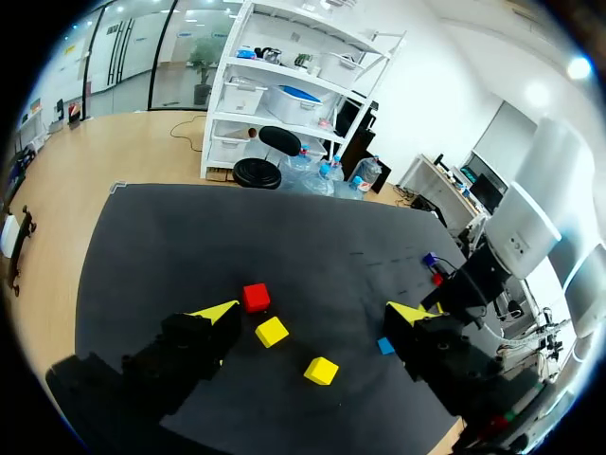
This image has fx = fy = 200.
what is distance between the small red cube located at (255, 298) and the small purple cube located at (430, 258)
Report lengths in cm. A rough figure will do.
50 centimeters.
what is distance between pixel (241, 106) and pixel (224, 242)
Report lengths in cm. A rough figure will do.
123 centimeters.
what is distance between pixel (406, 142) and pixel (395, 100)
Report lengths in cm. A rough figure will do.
64 centimeters.
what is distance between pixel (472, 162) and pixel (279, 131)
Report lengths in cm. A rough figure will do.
313 centimeters.
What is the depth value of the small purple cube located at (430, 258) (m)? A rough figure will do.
0.51 meters.
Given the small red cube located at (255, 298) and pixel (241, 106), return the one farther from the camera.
Pixel (241, 106).
